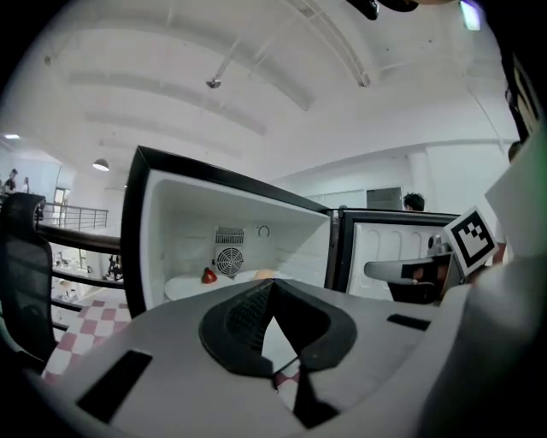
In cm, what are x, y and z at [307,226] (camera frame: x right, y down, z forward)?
(10.2, 2.7, 37.3)

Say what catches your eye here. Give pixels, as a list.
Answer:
- pale tan egg (263,275)

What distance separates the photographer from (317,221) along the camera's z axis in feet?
1.134

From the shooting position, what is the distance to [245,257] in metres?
0.394

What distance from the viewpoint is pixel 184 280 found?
0.821 ft

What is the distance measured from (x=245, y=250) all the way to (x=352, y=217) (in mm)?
319

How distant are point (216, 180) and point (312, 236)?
300 millimetres

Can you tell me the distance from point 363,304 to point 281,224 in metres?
0.393

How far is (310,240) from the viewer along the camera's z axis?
1.192 ft

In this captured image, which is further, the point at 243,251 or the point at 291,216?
the point at 243,251

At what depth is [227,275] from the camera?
34.5 cm

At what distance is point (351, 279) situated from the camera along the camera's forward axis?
27.2 cm

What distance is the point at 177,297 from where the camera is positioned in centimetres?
18.0

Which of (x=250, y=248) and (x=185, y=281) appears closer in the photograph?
(x=185, y=281)

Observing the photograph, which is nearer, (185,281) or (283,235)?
(185,281)

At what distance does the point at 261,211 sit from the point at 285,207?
0.063m

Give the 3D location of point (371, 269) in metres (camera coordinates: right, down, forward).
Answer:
(0.153, 0.082, 0.164)

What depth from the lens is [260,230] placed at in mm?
431
